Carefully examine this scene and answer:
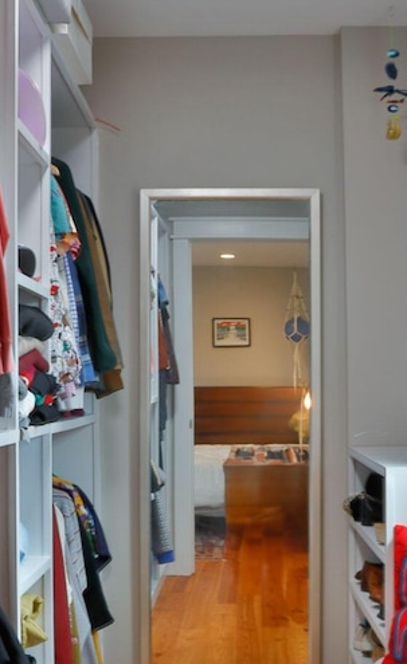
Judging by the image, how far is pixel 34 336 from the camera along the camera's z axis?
2.24 meters

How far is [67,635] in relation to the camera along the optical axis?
101 inches

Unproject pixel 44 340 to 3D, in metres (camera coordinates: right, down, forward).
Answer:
(-0.38, 0.02, 2.30)

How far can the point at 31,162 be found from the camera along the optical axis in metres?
2.48

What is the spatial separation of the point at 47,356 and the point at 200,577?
1.26 metres

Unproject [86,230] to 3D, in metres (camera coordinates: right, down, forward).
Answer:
(-0.36, -0.31, 3.00)

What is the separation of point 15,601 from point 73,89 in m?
1.64

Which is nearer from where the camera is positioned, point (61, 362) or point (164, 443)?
point (61, 362)

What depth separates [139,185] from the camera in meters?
3.40

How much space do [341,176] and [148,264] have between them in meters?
0.74

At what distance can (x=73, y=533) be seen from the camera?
109 inches

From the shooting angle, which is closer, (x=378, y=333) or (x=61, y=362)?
(x=61, y=362)

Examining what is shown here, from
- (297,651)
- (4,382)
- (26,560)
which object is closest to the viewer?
(4,382)

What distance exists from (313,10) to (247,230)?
2.38ft

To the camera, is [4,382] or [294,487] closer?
[4,382]

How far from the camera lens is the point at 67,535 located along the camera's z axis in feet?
8.97

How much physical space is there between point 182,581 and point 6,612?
1.36m

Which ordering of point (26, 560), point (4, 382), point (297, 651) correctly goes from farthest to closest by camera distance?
1. point (297, 651)
2. point (26, 560)
3. point (4, 382)

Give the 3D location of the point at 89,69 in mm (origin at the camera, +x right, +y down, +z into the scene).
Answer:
(-343, -782, 3000)

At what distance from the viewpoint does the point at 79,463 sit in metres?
3.27

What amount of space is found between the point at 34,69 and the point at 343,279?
1.31 meters

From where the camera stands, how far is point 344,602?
3226 mm

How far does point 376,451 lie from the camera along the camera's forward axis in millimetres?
3015
